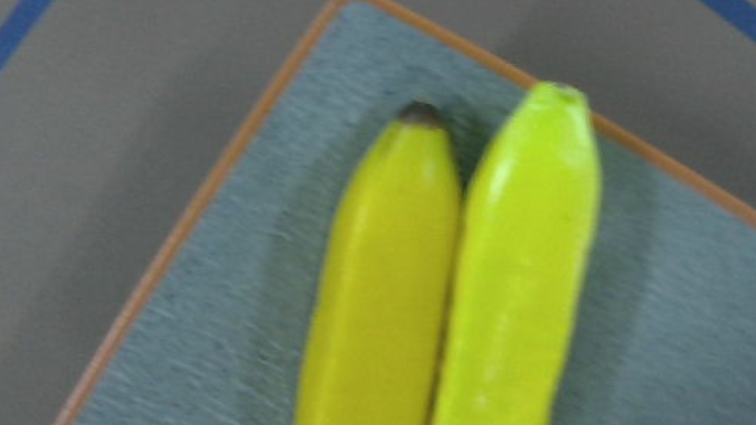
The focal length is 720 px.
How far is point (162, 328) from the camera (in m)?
0.238
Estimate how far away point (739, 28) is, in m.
0.260
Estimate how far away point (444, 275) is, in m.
0.203
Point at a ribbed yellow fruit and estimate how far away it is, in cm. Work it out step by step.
Position in the image: (370, 360)
Opposite edges: (312, 320), (438, 340)
Span in the image = √((438 - 312)² + (340 - 320)²) = 128 px
Real span ≈ 3.7 cm
Distance = focal length · real span / span in the image = 720 · 3.7 / 128 = 20.8 cm
